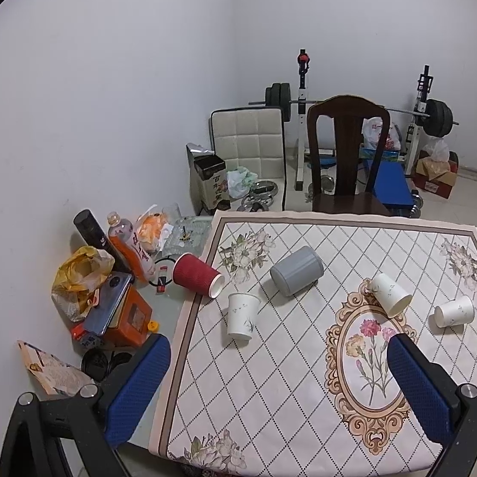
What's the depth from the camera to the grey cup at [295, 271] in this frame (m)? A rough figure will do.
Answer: 0.57 m.
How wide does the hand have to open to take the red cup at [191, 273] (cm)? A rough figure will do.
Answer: 7 cm.
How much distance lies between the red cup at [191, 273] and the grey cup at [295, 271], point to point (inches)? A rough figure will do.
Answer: 9 in.
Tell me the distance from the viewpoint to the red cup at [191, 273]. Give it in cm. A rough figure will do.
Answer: 59 cm.
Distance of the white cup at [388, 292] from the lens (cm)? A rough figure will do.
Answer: 54 cm.
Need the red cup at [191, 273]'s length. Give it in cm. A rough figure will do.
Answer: 13 cm.
